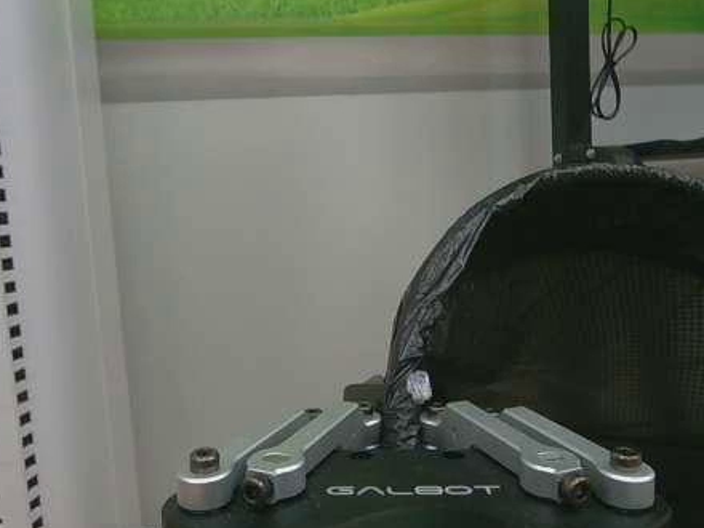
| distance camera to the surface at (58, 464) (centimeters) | 40.6 |
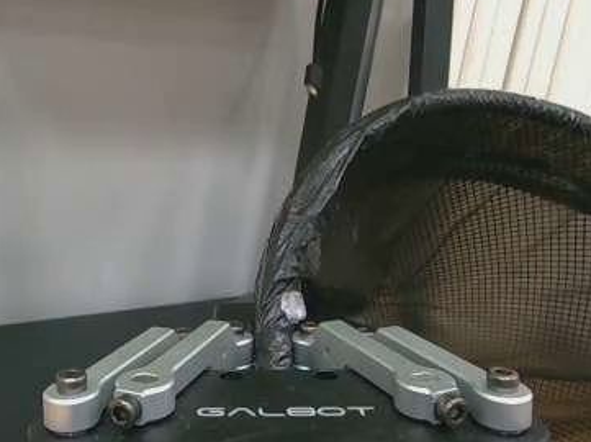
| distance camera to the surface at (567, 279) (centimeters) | 29.8 |
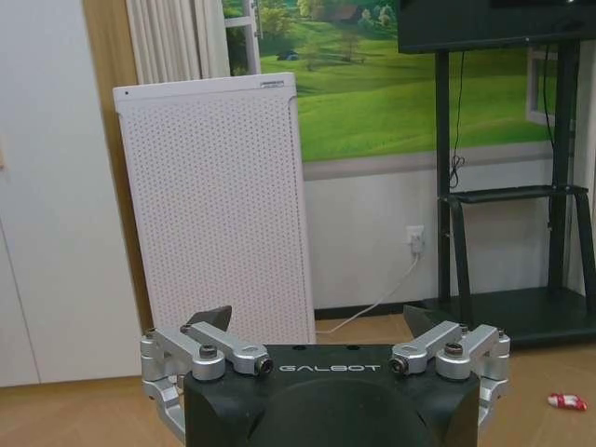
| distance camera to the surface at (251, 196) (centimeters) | 116.9 |
